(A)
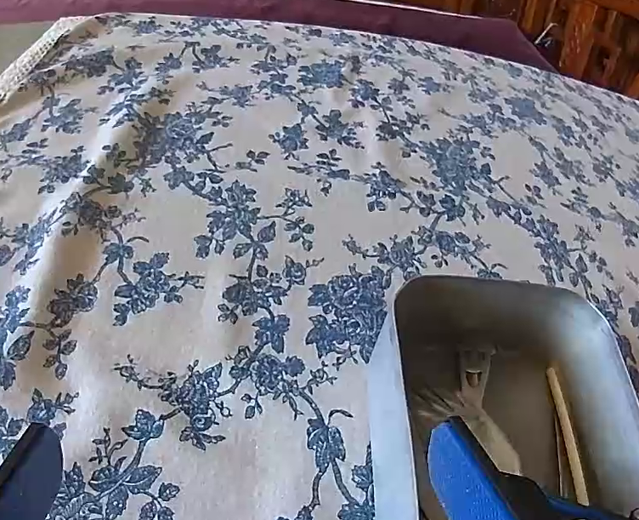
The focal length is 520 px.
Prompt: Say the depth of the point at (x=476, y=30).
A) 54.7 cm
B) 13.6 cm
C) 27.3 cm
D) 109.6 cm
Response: D)

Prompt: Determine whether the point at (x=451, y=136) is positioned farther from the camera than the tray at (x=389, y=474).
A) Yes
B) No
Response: A)

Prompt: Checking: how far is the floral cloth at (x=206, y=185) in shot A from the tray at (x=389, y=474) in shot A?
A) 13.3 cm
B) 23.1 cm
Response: B)

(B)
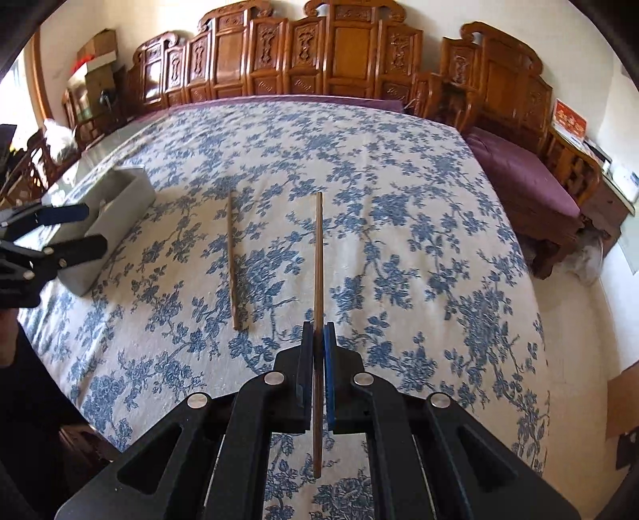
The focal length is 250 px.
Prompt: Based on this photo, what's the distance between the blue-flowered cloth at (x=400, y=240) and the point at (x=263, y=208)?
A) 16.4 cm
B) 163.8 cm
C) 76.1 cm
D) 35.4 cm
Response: A)

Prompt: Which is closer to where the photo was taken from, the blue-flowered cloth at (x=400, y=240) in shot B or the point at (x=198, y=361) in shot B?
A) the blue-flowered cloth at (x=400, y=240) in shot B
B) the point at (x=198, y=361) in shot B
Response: B)

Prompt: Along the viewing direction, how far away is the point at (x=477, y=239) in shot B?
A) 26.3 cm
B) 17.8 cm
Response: A)

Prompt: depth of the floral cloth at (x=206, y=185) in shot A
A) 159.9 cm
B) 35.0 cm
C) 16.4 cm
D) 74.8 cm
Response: B)

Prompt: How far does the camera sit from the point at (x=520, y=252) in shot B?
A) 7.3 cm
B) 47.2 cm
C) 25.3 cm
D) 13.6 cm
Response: C)

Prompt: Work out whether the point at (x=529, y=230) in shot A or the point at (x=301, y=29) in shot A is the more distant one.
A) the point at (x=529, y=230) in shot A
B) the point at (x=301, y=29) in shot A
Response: B)

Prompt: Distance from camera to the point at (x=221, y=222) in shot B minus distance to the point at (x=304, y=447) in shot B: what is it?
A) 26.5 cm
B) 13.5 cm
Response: B)

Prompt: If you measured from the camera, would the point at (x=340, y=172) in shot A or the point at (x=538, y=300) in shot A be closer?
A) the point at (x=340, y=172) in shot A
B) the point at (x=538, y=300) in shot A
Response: B)

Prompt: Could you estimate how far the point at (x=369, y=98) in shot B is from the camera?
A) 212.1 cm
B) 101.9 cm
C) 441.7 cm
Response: B)

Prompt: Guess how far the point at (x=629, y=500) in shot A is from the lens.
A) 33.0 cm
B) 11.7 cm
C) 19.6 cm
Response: C)

